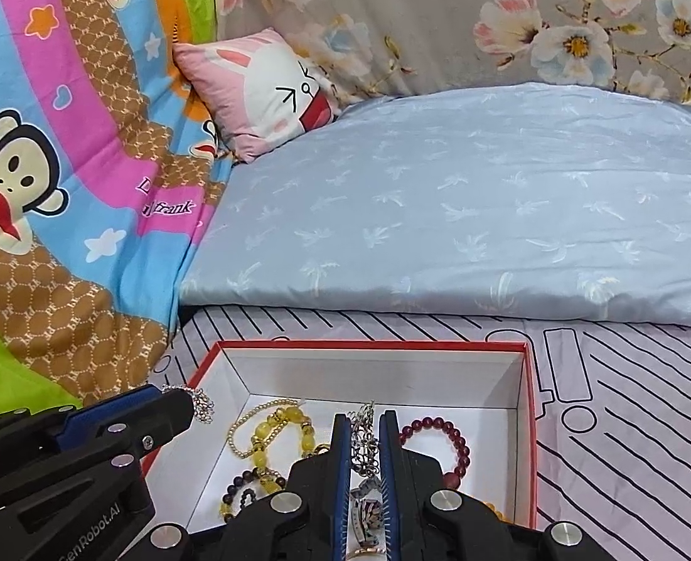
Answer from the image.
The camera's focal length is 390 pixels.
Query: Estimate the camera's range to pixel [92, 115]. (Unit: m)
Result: 0.499 m
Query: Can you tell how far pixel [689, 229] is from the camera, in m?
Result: 0.312 m
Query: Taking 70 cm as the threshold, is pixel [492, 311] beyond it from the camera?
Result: nope
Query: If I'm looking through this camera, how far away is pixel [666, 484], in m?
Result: 0.157 m
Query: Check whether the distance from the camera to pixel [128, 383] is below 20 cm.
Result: nope
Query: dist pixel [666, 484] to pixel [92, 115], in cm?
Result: 81.3 cm
